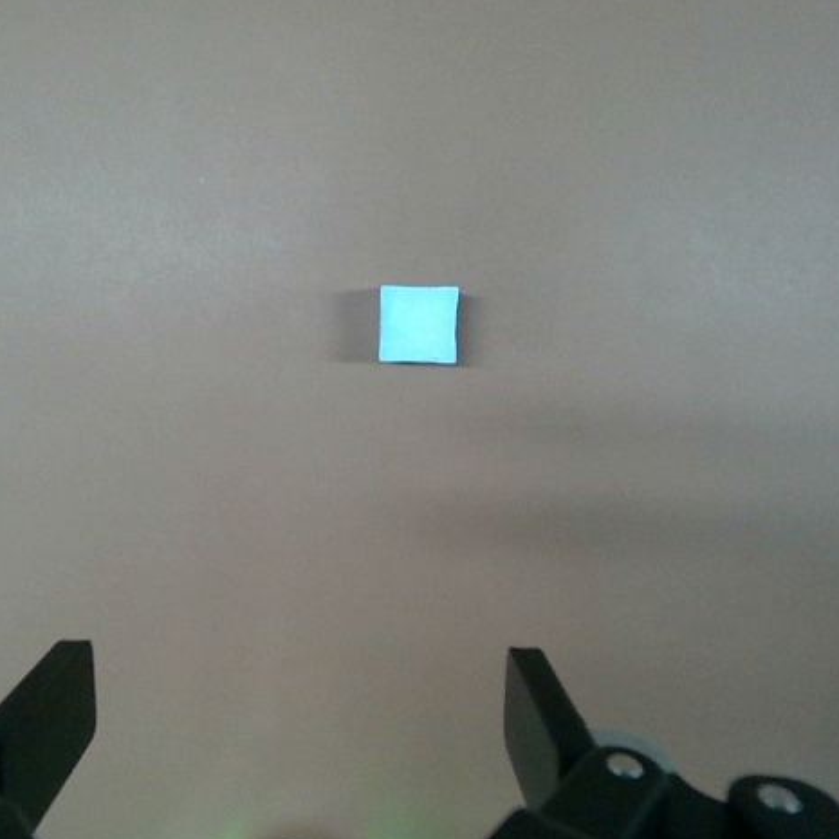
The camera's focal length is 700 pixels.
Q: width check, the blue block vs 3 cm: is it wider
(yes/no)
A: Yes.
